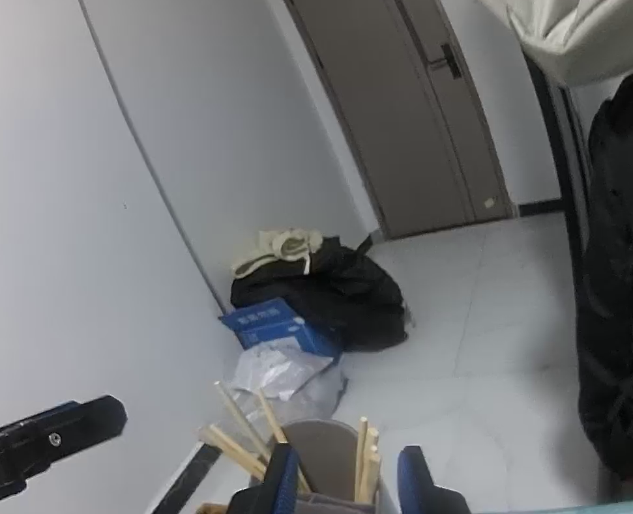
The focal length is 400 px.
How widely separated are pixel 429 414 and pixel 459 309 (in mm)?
573

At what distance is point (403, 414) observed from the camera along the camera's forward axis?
3.455 feet

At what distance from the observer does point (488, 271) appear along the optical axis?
167.5 cm

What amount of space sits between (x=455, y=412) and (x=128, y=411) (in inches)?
36.41

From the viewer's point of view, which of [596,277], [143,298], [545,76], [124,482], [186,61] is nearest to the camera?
[596,277]

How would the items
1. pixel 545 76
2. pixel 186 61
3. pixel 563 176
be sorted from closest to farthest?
pixel 545 76, pixel 563 176, pixel 186 61

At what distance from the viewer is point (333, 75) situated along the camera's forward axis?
2322 mm

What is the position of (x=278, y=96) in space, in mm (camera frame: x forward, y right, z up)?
(2073, -213, 889)

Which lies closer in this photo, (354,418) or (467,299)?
(354,418)

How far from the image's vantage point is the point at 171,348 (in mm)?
1195

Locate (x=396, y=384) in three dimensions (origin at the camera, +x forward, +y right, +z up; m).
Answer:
(1.197, 0.252, -0.395)

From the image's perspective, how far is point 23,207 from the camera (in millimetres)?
878

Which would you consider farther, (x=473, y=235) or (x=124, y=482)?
(x=473, y=235)

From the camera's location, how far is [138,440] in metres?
0.997

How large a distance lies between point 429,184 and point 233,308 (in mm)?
1495

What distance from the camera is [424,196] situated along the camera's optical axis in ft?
7.955

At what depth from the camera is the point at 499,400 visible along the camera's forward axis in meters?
0.943

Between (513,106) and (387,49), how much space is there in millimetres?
770

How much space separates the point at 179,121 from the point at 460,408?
1.387 m

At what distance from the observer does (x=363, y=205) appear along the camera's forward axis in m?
2.576

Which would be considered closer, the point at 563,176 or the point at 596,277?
the point at 596,277

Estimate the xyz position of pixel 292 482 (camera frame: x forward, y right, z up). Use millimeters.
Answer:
(99, -8, -62)

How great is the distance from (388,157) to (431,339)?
1.398 m
